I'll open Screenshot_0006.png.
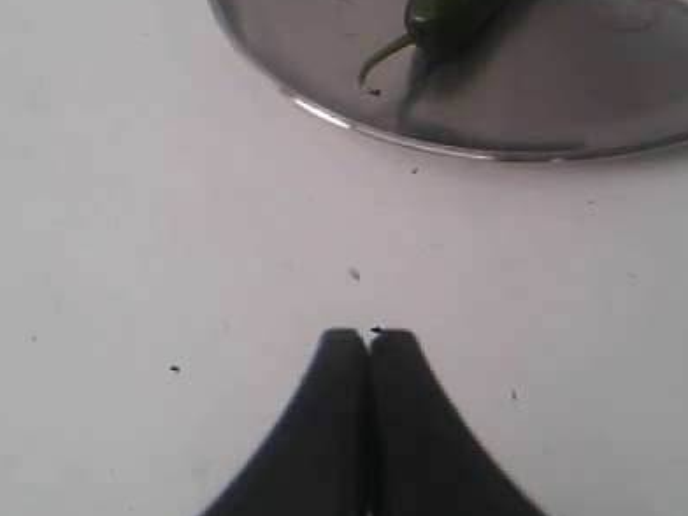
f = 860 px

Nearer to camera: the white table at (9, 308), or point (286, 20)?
the white table at (9, 308)
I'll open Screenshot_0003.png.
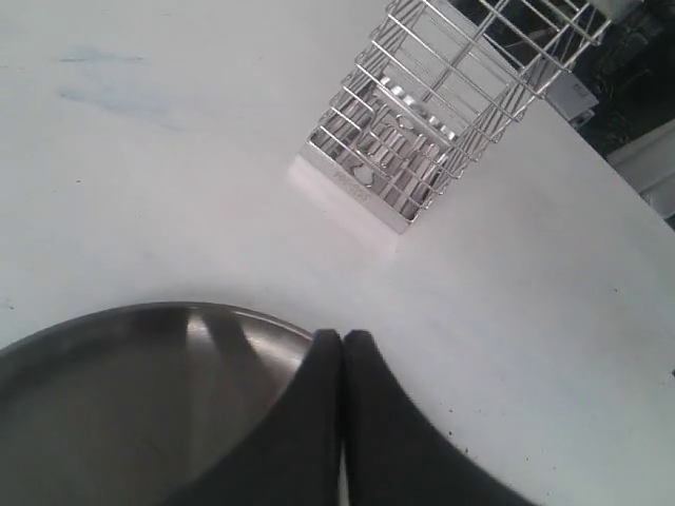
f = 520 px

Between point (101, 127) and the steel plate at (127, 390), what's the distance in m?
~0.161 m
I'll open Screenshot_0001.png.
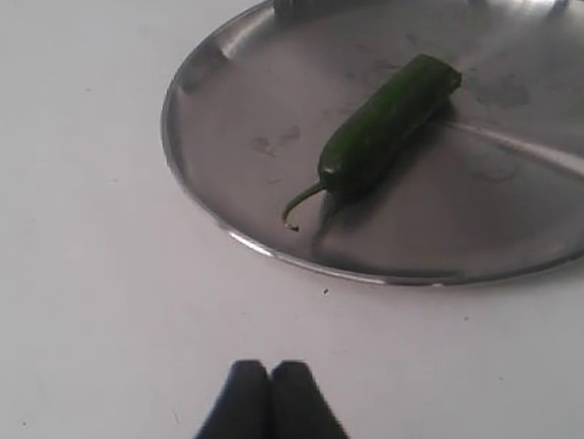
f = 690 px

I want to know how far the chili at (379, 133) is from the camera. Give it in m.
~0.337 m
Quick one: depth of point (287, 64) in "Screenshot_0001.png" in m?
~0.424 m
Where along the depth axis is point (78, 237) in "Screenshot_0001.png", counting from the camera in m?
~0.336 m
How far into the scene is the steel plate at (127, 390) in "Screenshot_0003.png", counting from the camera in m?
~0.231 m
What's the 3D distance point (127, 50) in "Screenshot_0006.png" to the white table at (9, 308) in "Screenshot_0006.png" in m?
~0.125 m
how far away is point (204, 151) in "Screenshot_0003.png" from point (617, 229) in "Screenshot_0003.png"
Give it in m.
~0.445 m
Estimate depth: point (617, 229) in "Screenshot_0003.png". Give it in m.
~0.557 m
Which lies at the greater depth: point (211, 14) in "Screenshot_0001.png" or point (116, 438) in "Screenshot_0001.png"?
point (211, 14) in "Screenshot_0001.png"
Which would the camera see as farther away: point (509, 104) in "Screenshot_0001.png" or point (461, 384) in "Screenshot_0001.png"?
point (509, 104) in "Screenshot_0001.png"
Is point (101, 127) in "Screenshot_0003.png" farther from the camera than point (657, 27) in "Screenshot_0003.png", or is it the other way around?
point (657, 27) in "Screenshot_0003.png"
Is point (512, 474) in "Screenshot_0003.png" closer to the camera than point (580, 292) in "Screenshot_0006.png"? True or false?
false
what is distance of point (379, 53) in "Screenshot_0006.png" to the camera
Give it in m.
~0.322 m
